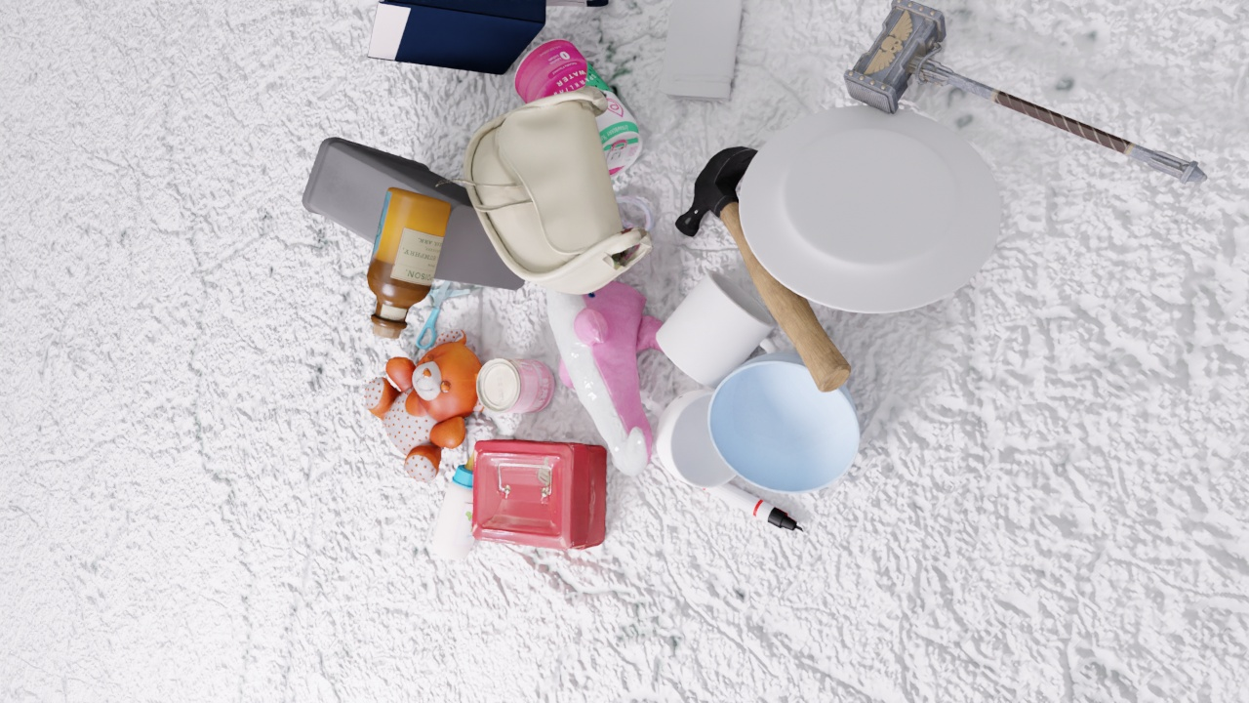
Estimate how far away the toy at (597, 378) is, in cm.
101.3
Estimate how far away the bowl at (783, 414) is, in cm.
90.7
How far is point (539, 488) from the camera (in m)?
1.022
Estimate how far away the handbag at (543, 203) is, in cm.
93.3
